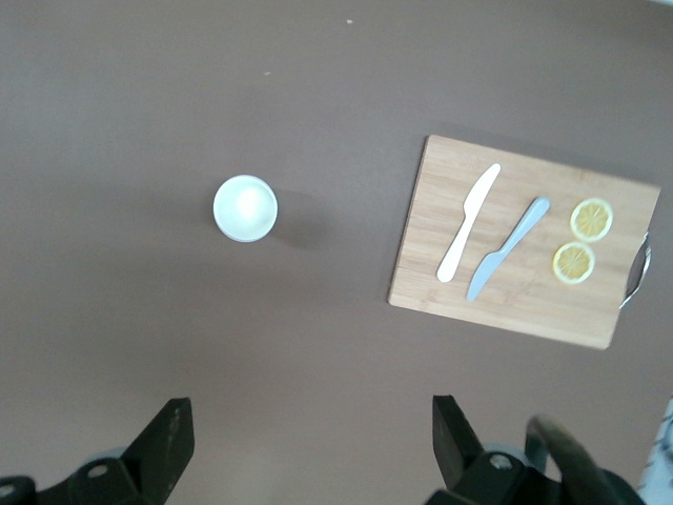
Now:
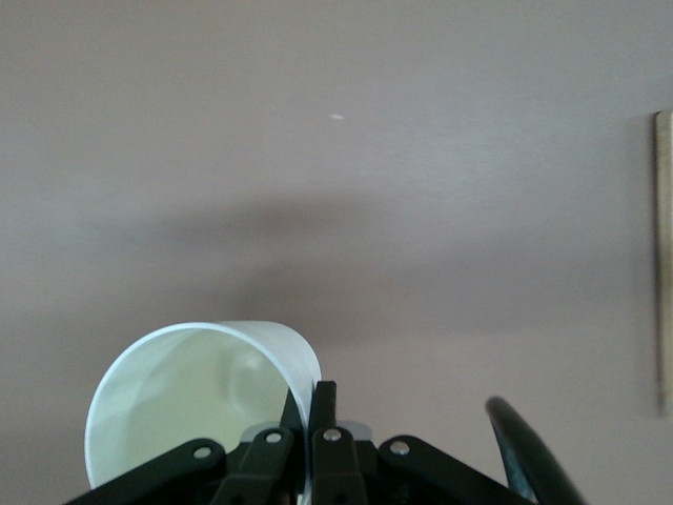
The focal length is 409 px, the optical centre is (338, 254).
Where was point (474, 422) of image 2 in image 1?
[287, 272]
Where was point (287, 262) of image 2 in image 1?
[214, 143]
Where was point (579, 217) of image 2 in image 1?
[376, 175]
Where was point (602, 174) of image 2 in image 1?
[393, 156]
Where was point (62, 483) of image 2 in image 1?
[24, 232]
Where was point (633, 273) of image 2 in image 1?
[394, 215]
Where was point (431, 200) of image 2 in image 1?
[303, 138]
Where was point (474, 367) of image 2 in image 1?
[297, 239]
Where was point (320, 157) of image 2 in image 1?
[252, 92]
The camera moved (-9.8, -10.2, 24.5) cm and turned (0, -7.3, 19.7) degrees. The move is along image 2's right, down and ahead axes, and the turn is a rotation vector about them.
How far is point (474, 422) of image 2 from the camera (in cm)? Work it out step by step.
Match in image 1: (287, 272)
Lens distortion: small
Corrected for the turn = (287, 272) rotated by (0, 7.3, -19.7) degrees = (347, 279)
Parallax in y = 279 - 422 = -143 px
Pixels from centre = 279 - 254 = 25 px
Depth = (focal length * move down - pixels from centre * move ahead) / parallax = (409 * (-10.2) - 25 * 24.5) / (-143) = (-4171.8 - 612.5) / (-143) = -4784.3 / (-143) = 33.5 cm
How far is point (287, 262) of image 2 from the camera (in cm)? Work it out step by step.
Match in image 1: (214, 143)
Lens distortion: small
Corrected for the turn = (214, 143) rotated by (0, 7.3, -19.7) degrees = (239, 185)
Parallax in y = 185 - 262 = -77 px
Pixels from centre = 185 - 254 = -69 px
Depth = (focal length * move down - pixels from centre * move ahead) / parallax = (409 * (-10.2) - (-69) * 24.5) / (-77) = (-4171.8 - (-1690.5)) / (-77) = -2481.3 / (-77) = 32.2 cm
